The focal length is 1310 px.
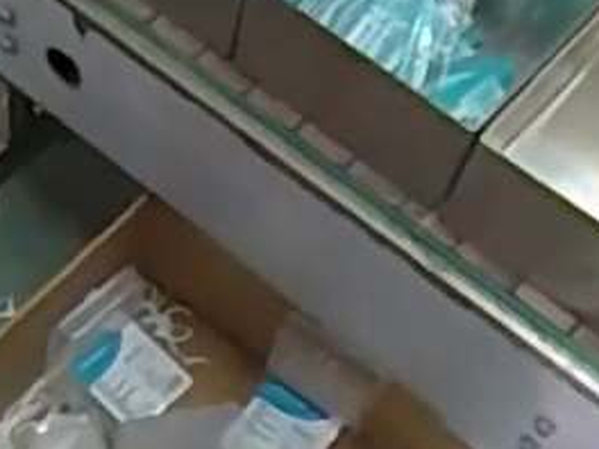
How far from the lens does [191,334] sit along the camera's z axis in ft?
3.36

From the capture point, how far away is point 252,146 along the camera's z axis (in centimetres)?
79.7

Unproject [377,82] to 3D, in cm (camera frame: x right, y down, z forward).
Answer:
(4.1, -7.7, 73.7)

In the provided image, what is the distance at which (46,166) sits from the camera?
1.07 meters

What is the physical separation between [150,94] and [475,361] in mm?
259

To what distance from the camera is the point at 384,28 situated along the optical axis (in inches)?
30.89

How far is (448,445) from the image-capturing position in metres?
0.93

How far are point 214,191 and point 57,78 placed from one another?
0.14m

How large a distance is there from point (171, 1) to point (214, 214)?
0.486 feet

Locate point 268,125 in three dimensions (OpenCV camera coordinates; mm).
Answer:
(-19, -58, 790)

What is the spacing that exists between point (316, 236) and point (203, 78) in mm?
119

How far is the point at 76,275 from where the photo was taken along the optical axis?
88.9 centimetres

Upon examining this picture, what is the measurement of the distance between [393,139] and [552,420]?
0.18 m

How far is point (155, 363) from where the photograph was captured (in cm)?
94.0

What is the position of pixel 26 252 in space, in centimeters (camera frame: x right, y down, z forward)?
(-21.8, 2.2, 103.1)

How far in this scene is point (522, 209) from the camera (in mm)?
716

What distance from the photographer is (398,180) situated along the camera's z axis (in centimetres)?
76.8

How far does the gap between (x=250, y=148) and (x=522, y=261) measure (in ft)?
0.57
